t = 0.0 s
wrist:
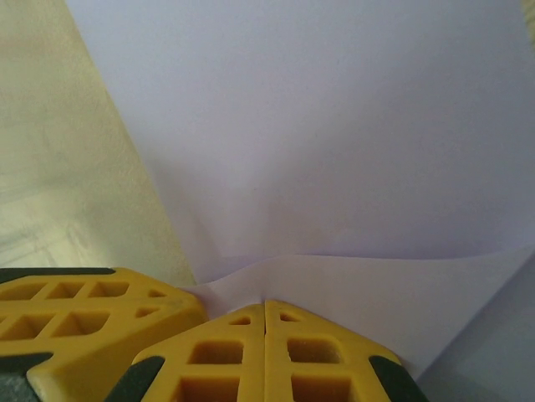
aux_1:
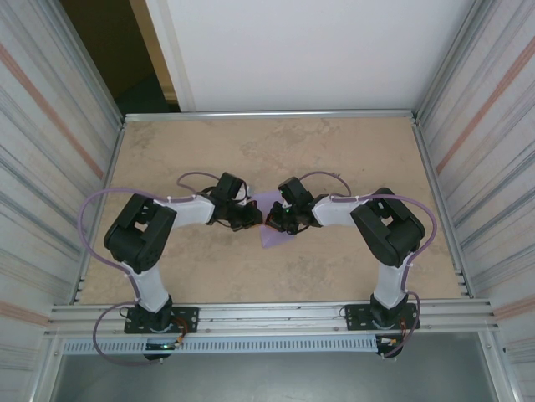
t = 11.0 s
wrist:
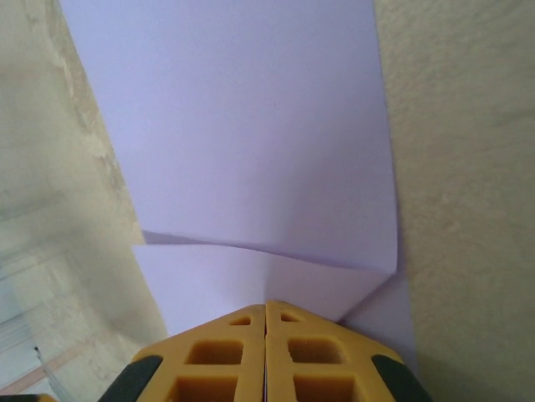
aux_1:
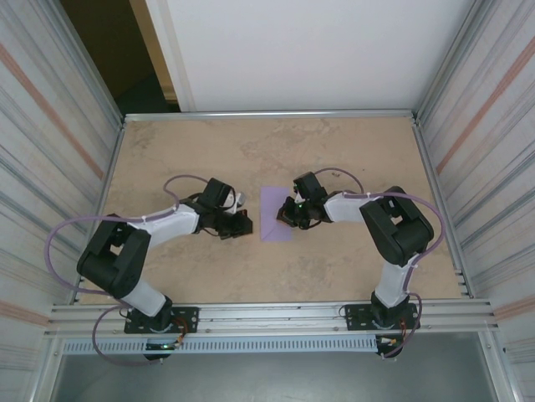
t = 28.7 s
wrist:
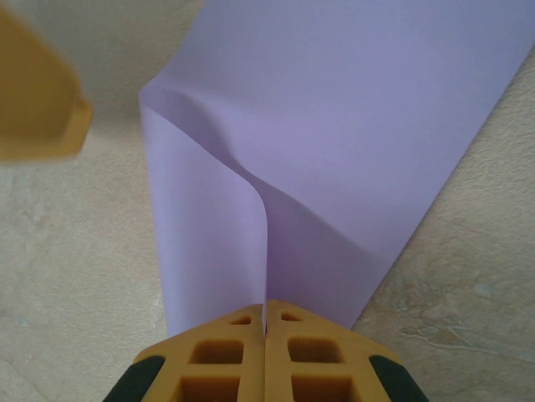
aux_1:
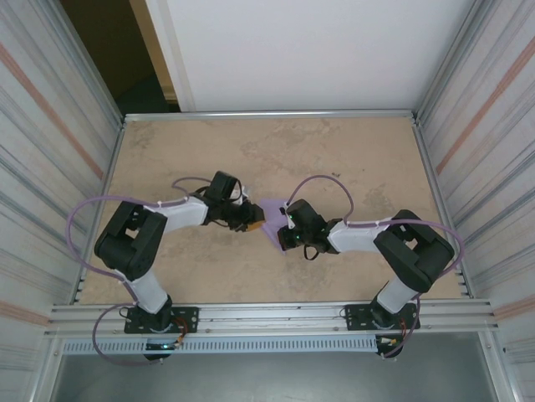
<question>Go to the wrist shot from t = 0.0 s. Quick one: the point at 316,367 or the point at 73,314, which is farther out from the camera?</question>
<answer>The point at 73,314.</answer>
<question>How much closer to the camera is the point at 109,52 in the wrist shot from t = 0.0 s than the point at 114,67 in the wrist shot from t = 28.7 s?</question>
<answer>2.9 centimetres.</answer>
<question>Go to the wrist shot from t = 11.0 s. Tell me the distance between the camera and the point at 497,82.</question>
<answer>4.5 centimetres.</answer>
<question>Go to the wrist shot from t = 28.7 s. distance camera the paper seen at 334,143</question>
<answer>9.4 centimetres.</answer>
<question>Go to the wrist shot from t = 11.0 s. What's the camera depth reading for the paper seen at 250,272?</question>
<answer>9.4 centimetres.</answer>
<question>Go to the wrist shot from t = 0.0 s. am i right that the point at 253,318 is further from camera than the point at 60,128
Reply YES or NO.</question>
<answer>NO.</answer>
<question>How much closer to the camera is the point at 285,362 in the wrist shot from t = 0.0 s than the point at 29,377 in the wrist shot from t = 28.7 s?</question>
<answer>6.8 centimetres.</answer>
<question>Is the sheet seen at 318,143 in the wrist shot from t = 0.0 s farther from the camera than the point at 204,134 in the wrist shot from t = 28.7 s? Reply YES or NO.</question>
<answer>NO.</answer>
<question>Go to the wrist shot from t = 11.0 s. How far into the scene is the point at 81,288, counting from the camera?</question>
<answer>23.1 centimetres.</answer>
